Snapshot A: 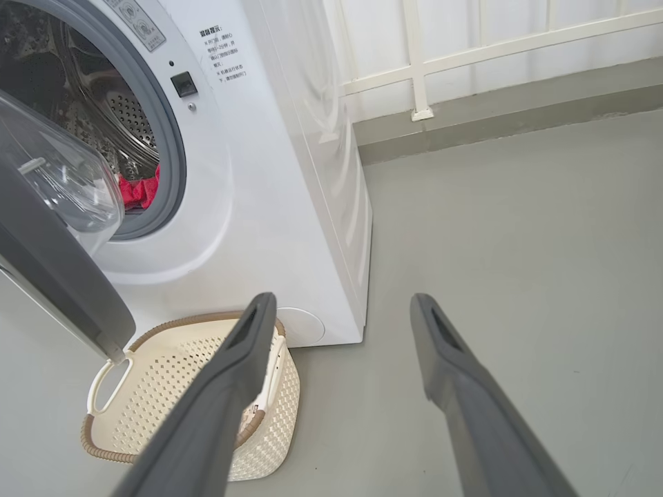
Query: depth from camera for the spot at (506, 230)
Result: 68.8 cm
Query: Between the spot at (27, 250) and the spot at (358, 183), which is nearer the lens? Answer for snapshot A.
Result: the spot at (27, 250)
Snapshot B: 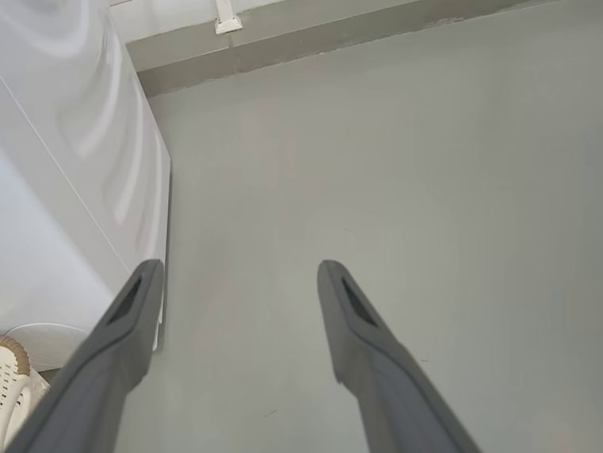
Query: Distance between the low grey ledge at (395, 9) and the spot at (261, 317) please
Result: 76.5 cm
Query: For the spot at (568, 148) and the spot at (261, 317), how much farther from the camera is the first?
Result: 13.7 cm
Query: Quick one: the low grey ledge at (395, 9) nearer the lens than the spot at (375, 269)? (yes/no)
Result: no
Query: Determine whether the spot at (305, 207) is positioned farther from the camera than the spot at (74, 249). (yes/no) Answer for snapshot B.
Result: yes
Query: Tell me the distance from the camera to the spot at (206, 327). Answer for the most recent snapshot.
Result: 48.7 cm
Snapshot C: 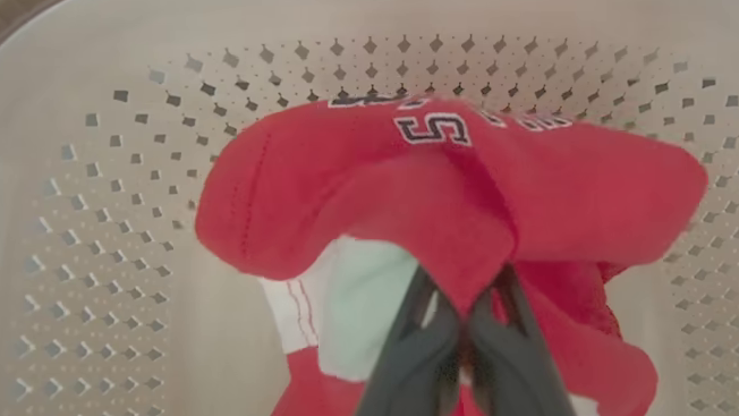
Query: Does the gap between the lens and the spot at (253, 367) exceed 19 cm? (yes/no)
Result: yes
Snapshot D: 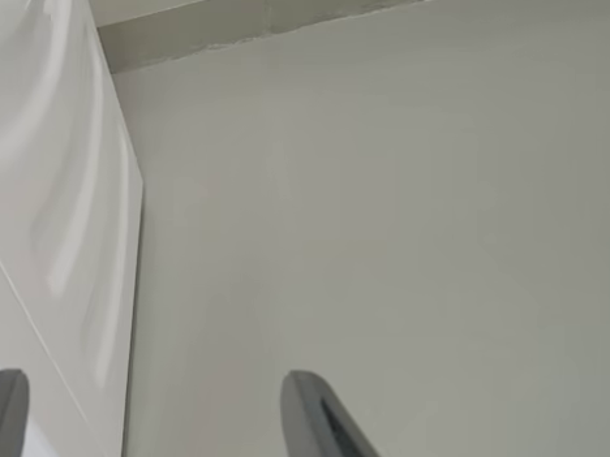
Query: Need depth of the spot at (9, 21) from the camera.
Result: 34.4 cm
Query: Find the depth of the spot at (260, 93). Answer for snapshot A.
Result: 32.3 cm
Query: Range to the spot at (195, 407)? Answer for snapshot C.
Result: 26.3 cm
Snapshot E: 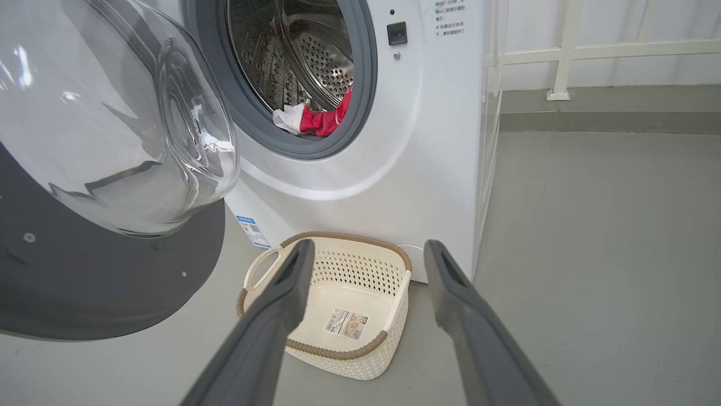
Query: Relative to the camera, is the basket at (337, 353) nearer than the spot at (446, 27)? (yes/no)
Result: no
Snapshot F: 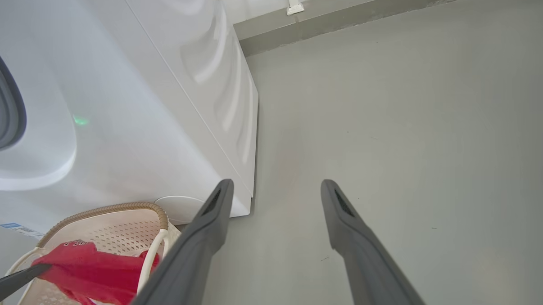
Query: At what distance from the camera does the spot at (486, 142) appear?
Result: 39.0 cm
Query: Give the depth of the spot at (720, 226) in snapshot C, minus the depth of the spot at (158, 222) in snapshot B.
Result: -35.6 cm
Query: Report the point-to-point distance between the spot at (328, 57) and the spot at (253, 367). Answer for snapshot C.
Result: 15.4 cm
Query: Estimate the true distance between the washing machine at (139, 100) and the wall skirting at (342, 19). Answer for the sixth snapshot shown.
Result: 80.5 cm
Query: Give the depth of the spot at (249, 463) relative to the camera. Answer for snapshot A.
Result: 39.9 cm
